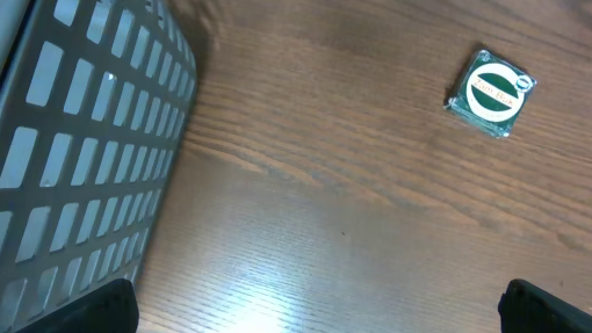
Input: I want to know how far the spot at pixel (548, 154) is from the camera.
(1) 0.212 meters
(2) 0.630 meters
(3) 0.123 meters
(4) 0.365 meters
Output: (4) 0.365 meters
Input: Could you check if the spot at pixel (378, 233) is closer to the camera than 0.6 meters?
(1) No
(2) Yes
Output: (2) Yes
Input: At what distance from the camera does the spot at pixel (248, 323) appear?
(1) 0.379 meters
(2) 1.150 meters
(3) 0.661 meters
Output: (1) 0.379 meters
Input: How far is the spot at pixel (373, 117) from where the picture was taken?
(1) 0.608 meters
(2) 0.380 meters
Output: (2) 0.380 meters
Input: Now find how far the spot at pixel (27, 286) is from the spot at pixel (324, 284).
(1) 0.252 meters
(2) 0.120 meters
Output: (1) 0.252 meters
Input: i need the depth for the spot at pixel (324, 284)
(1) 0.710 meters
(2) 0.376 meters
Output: (2) 0.376 meters
